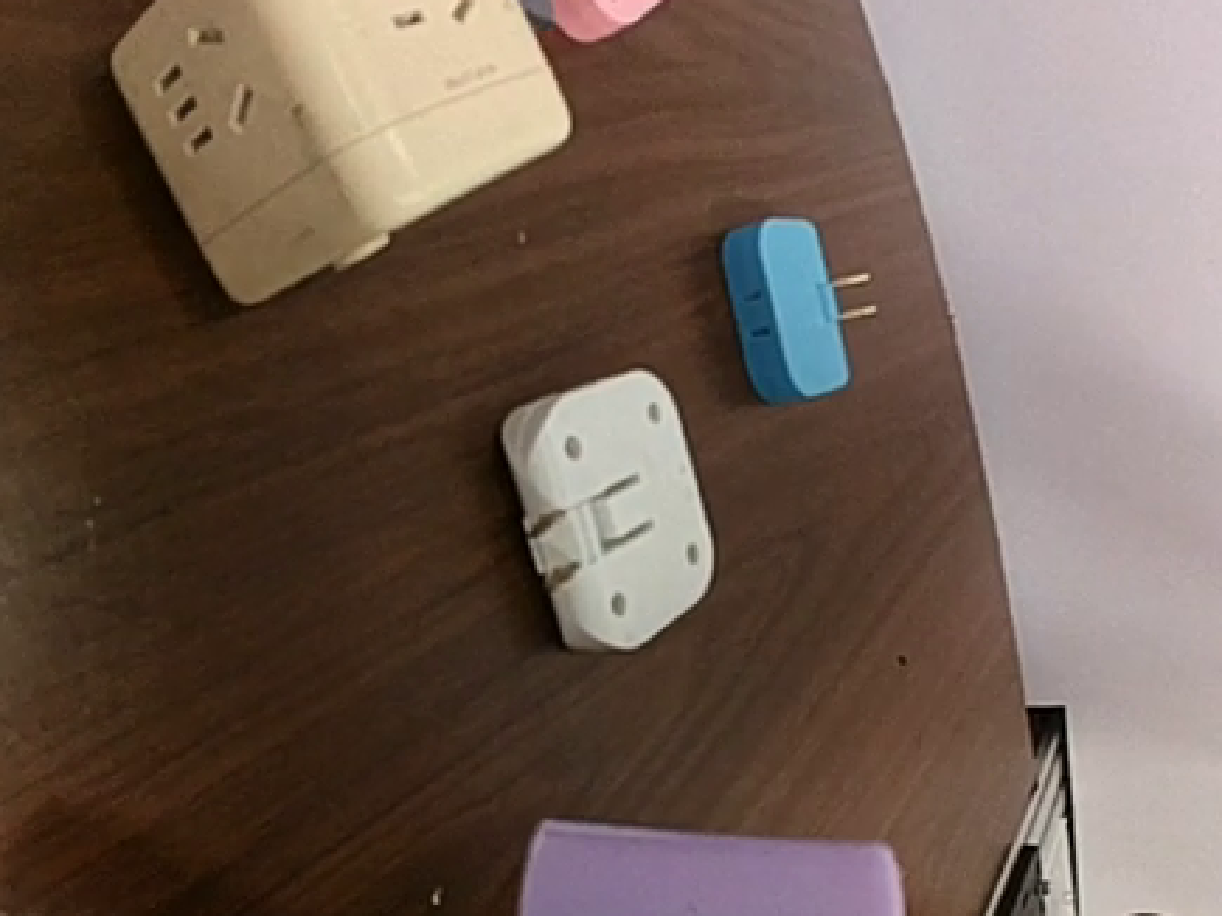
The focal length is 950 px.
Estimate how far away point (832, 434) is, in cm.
37.7
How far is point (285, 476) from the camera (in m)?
0.173
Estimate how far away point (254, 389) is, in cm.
16.8
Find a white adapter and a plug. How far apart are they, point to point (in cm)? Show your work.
White adapter: pixel (335, 74), depth: about 12.2 cm
Plug: pixel (793, 321), depth: about 31.9 cm
Gap in the image plane: about 9.1 cm
Depth gap = 31.9 - 12.2 = 19.7 cm
Distance = sqrt(gap in the image plane^2 + depth gap^2) = sqrt(9.1^2 + 19.7^2) = 21.7 cm
